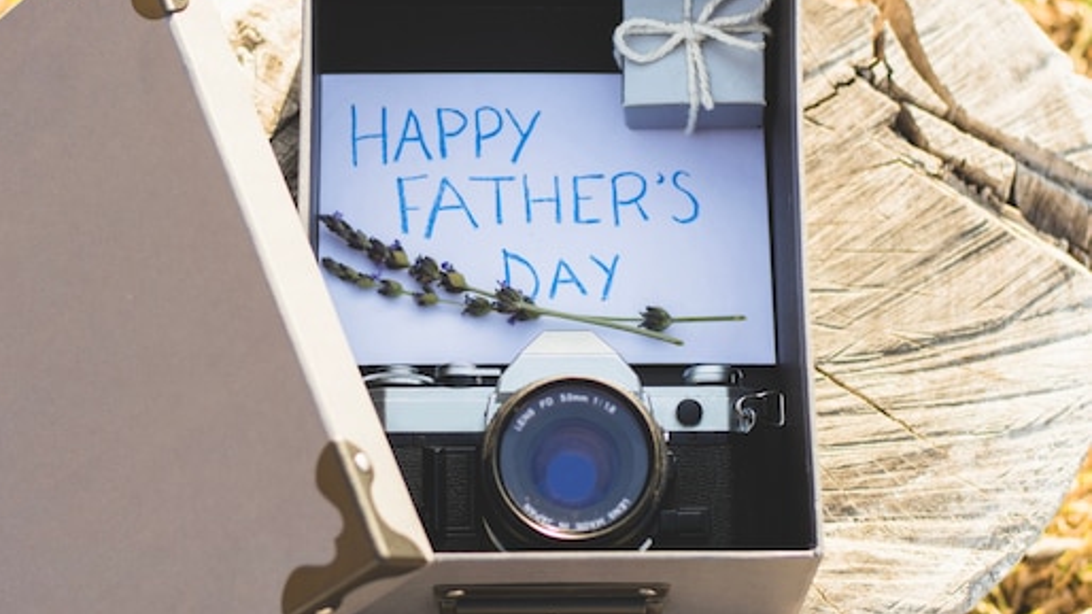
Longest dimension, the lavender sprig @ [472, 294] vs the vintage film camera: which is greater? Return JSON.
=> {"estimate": "lavender sprig"}
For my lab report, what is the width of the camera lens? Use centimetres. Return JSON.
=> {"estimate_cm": 6}
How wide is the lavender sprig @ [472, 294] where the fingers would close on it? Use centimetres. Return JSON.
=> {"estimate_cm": 1}
